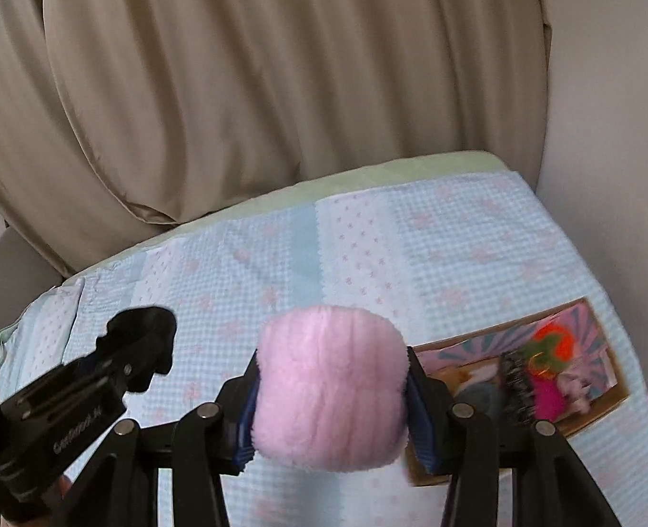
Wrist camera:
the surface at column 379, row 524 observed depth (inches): 10.4
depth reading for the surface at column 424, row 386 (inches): 3.3
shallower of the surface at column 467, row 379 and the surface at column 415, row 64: surface at column 467, row 379
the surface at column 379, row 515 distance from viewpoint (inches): 10.8
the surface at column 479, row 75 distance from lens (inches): 23.3
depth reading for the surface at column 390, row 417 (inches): 3.2
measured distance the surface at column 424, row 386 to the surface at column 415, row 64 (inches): 31.7
